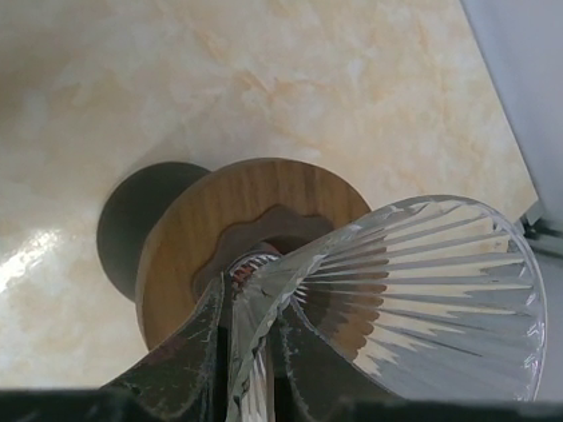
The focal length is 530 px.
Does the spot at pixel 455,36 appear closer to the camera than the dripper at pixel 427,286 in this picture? No.
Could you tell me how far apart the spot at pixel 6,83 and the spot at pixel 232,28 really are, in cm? Approximately 13.1 cm.
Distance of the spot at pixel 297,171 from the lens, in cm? Approximately 18.8 cm.
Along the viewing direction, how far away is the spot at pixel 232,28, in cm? Approximately 31.7 cm.
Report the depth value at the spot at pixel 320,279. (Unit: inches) Approximately 8.3 in.
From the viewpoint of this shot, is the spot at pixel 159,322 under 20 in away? Yes.
